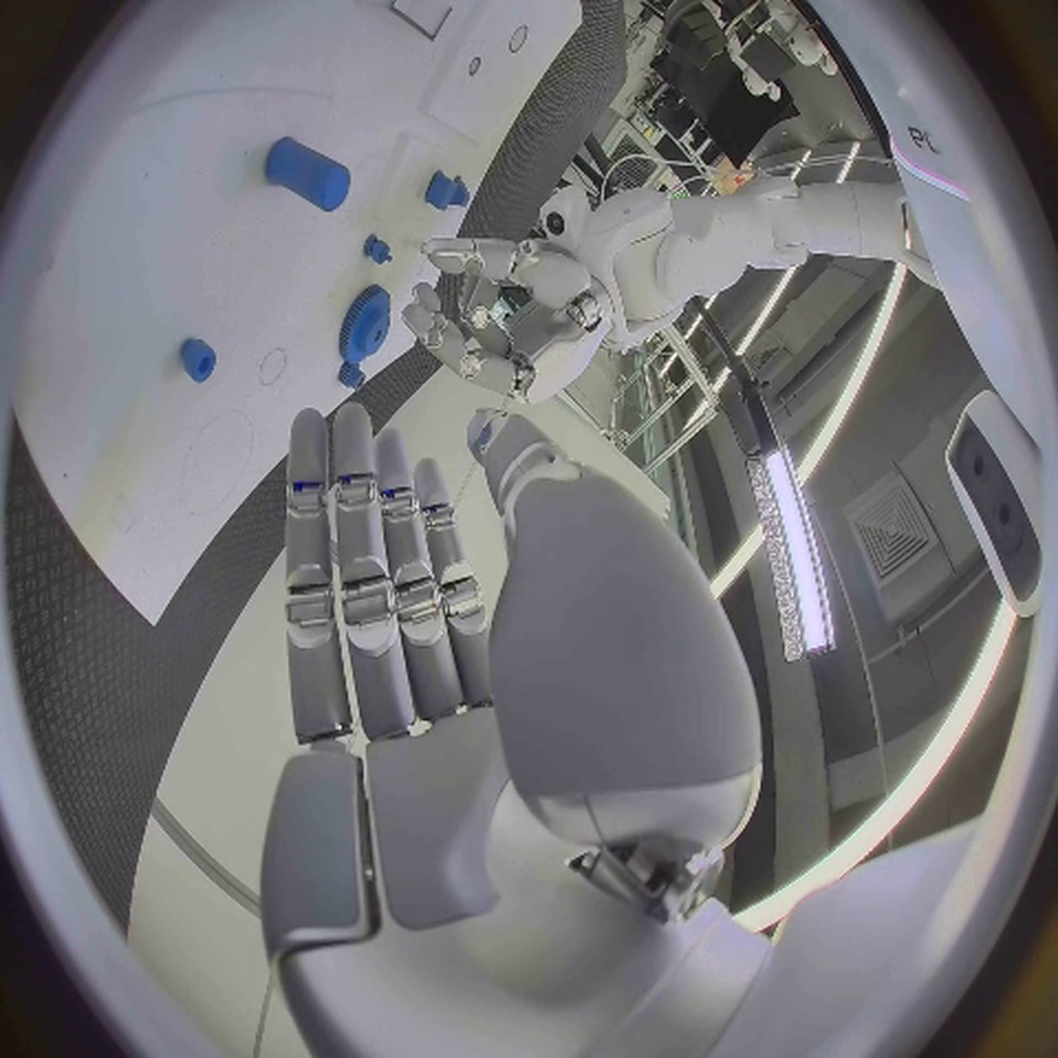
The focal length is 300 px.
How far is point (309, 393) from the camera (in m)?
0.21
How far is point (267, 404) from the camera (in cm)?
16.4
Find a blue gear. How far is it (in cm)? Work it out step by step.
Location: (364, 329)
Opposite edges: (353, 362), (378, 287)
Span in pixels = sqrt((378 - 353)^2 + (362 - 287)^2) = 79 px
Real span ≈ 5.8 cm
Distance = focal length * real span / span in pixels = 300 * 5.8 / 79 = 22.0 cm
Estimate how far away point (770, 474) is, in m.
0.53
